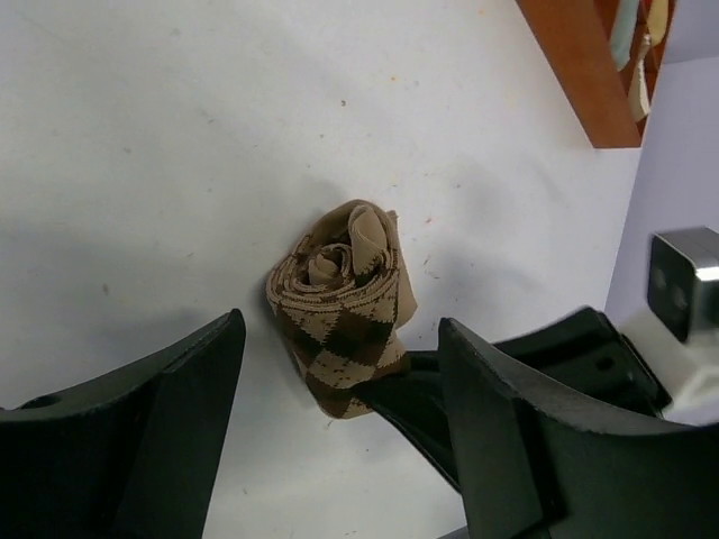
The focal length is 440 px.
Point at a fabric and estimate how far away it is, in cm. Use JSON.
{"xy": [340, 297], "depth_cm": 17.5}
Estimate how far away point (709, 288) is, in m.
0.17
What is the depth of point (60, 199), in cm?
14.5
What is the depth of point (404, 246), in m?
0.28
